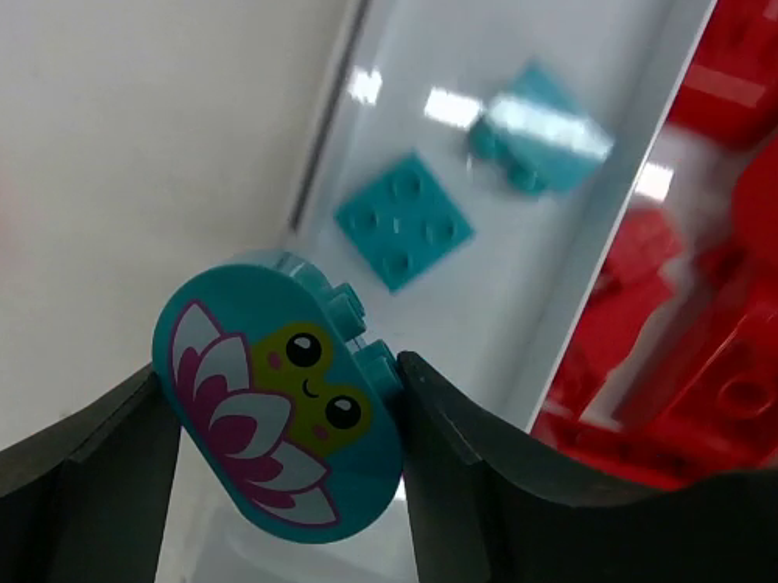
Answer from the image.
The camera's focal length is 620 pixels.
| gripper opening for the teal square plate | 3.0 centimeters |
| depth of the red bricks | 16.6 centimeters |
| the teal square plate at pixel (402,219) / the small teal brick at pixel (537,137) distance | 4.3 centimeters |
